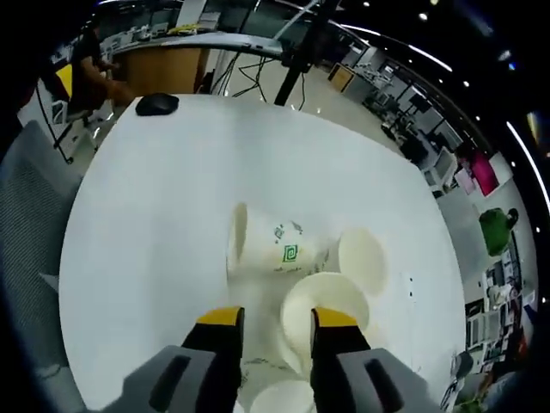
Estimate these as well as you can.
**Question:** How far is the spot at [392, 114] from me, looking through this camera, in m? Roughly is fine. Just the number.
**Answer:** 3.24

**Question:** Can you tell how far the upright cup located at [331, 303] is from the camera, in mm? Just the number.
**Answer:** 135

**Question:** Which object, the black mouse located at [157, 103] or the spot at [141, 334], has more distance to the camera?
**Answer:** black mouse located at [157, 103]

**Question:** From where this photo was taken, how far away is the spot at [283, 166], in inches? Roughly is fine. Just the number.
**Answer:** 12

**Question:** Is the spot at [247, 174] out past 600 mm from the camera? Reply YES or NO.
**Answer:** NO

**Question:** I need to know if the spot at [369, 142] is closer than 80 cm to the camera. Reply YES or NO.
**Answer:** YES

